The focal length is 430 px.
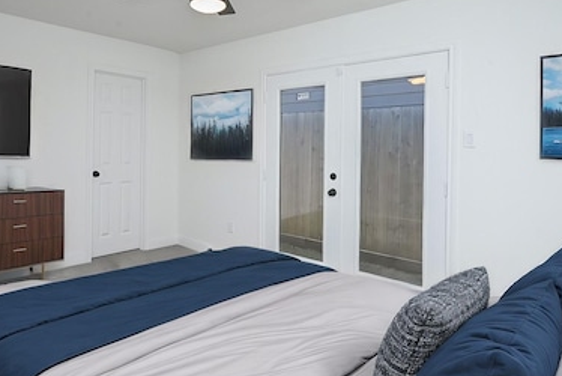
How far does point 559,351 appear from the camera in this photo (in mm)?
1012

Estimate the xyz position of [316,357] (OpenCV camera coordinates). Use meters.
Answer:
(0.11, 0.52, 1.39)

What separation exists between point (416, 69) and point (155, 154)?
333 cm

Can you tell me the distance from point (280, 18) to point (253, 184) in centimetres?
178

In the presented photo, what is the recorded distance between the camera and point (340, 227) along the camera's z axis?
415cm

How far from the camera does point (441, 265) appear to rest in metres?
3.57

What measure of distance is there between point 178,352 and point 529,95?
9.54ft

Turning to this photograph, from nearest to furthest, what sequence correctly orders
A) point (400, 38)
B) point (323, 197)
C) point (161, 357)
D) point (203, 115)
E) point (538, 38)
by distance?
point (161, 357), point (538, 38), point (400, 38), point (323, 197), point (203, 115)

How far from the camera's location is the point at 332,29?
405 cm

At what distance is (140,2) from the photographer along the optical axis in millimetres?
3647

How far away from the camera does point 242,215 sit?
496 cm

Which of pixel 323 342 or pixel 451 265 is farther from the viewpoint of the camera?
pixel 451 265

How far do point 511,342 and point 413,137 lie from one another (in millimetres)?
2995

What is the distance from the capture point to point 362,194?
157 inches

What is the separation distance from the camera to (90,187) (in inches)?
190

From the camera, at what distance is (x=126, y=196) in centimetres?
523

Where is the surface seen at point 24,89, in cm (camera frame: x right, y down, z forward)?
(-251, -97, 419)

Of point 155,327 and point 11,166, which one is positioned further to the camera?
point 11,166

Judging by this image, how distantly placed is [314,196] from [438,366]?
351 centimetres

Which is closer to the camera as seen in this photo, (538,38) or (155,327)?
(155,327)

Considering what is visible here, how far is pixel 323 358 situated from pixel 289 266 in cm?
108

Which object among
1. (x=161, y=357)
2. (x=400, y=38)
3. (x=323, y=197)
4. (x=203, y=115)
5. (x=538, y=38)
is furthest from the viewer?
(x=203, y=115)

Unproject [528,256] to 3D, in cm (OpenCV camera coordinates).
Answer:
(177, 48, 314)
